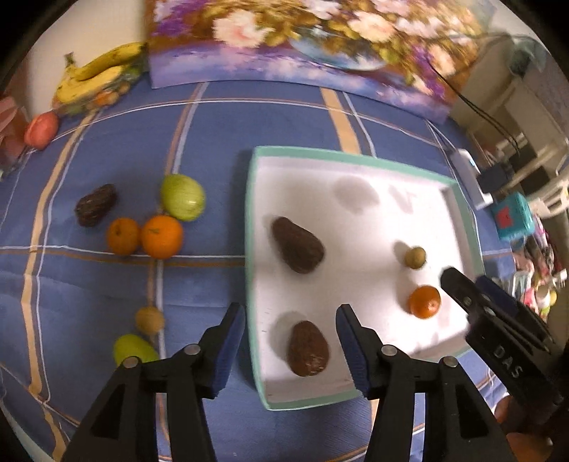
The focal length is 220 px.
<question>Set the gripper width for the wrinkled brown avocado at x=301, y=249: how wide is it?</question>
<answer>approximately 0.030 metres</answer>
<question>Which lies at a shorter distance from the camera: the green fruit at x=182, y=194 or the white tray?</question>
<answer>the green fruit</answer>
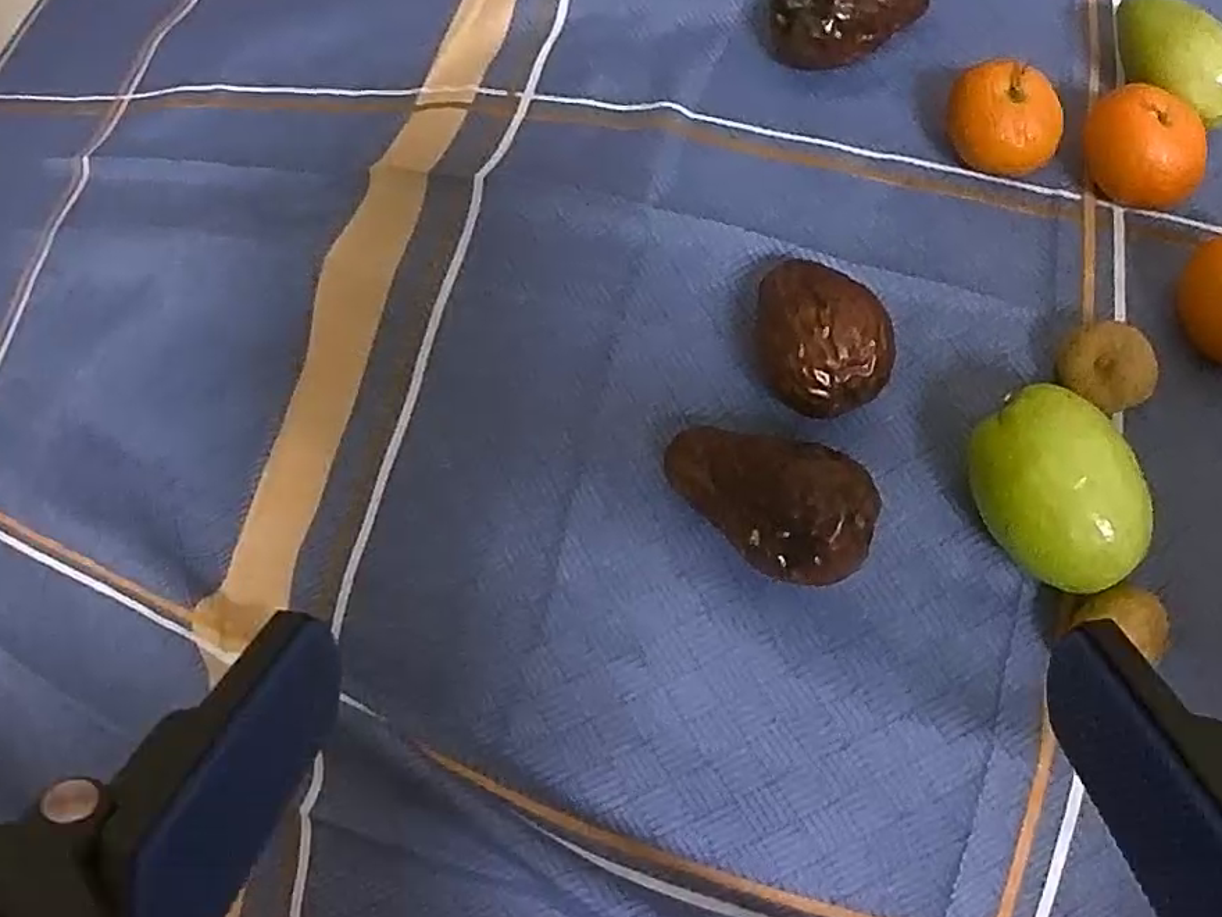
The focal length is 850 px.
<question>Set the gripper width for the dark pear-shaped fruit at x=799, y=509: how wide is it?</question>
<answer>approximately 0.031 metres</answer>
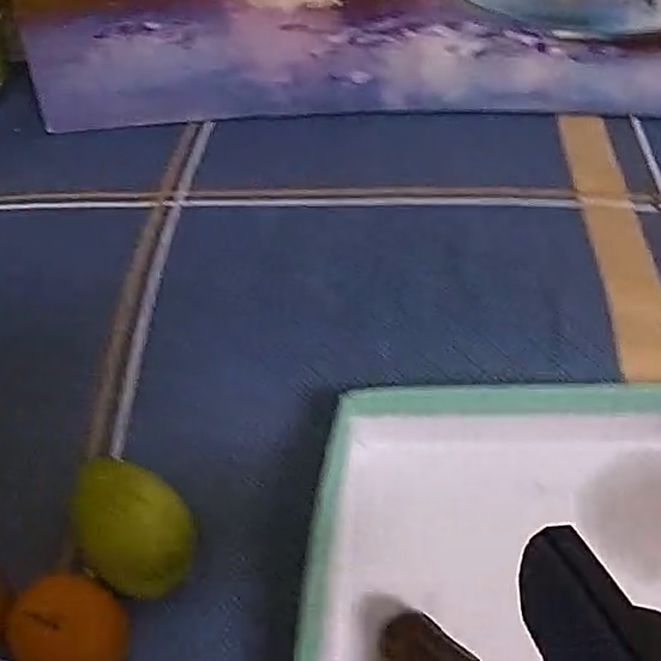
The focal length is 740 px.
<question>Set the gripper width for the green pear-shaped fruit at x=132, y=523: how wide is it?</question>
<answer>approximately 0.041 metres</answer>
